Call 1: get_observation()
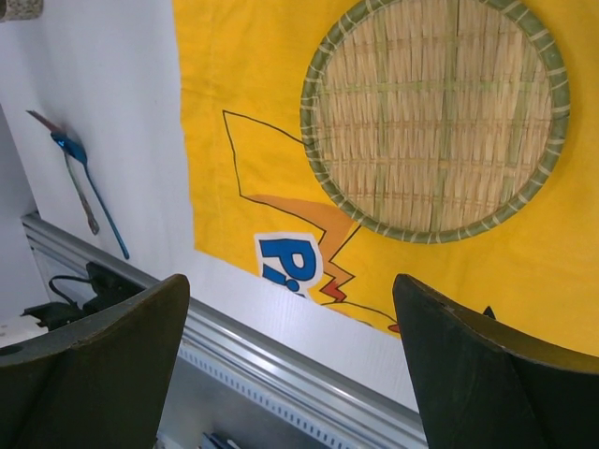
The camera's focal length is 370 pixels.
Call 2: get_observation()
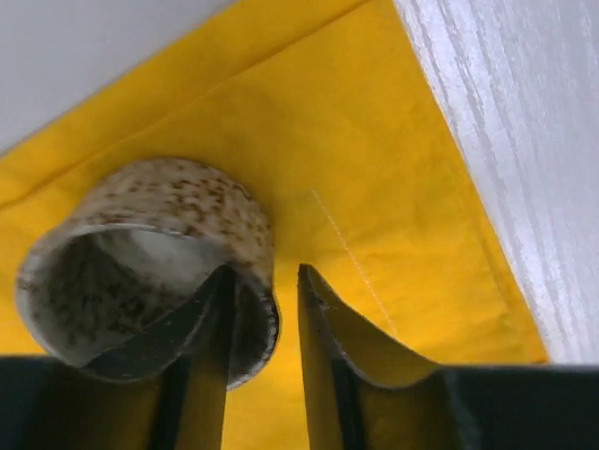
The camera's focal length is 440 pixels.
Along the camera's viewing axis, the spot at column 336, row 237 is 15.1 cm out.
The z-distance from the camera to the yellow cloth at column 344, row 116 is 12.6 cm.
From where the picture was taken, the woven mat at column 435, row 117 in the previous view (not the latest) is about 25.6 cm away.
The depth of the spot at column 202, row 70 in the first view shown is 34.3 cm.
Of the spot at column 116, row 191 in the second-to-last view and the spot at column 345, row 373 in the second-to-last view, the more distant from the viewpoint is the spot at column 116, row 191 in the second-to-last view.
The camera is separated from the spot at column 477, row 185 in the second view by 14.0 cm.
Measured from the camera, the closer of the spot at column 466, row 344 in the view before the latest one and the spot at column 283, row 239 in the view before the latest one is the spot at column 466, row 344 in the view before the latest one.
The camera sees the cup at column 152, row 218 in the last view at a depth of 10.5 cm.
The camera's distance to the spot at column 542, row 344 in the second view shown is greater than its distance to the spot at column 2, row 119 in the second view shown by 5.8 cm.
